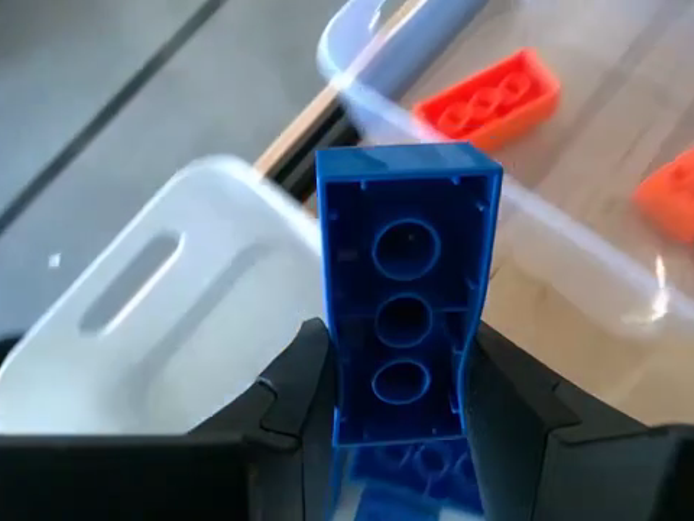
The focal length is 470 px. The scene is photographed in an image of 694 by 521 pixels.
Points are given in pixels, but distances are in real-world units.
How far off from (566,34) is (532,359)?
0.245m

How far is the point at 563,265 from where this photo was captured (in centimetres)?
22.1

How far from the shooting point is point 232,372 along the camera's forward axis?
24.3 cm

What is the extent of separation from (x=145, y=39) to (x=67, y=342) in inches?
70.65

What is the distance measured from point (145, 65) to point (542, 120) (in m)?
1.723

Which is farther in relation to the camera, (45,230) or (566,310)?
(45,230)

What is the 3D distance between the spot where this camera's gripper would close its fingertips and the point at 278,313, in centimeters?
14.7

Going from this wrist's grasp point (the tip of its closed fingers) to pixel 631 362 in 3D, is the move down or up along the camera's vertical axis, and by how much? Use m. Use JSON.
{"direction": "down", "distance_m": 0.024}

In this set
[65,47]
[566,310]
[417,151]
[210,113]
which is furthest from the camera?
[65,47]

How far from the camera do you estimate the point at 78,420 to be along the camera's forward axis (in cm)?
20.0

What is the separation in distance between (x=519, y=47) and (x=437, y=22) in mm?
50

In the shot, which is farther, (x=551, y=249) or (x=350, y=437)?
(x=551, y=249)

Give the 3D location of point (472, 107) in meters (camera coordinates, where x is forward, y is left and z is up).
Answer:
(0.230, -0.062, 0.075)

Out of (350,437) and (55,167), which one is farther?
(55,167)

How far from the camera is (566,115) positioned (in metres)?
0.245

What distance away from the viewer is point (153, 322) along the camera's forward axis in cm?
23.2

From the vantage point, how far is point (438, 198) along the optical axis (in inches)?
3.30

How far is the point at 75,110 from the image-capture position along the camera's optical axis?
1649mm

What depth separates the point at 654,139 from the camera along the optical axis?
22.9cm

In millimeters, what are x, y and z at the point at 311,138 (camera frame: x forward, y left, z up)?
(258, 19, 67)

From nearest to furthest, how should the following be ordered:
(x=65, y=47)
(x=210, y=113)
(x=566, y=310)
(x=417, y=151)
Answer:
(x=417, y=151)
(x=566, y=310)
(x=210, y=113)
(x=65, y=47)

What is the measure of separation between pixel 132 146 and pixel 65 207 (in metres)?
0.290

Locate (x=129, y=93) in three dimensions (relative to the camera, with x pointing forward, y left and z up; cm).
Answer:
(160.8, 74.3, 57.1)

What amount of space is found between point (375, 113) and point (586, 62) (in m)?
0.138

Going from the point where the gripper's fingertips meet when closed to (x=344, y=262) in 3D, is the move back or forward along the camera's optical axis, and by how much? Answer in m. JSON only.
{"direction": "back", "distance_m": 0.021}

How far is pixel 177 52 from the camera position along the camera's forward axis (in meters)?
1.614

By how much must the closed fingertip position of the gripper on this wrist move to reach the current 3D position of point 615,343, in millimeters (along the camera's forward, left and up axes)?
(95, -107, -17)
